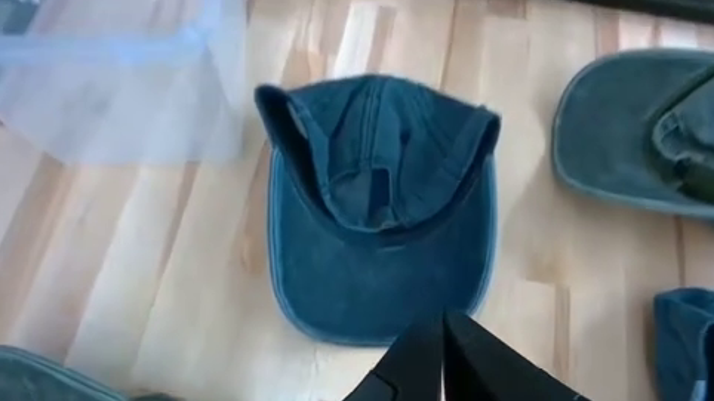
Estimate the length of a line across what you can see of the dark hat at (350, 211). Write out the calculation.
Actual span ~ 15.4 cm
Opposite edges: (269, 219), (493, 199)
Span in the image = sqrt((493 - 269)**2 + (219 - 199)**2) = 225 px
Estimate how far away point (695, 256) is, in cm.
39.0
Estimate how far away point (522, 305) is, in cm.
36.7
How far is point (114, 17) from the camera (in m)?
0.436
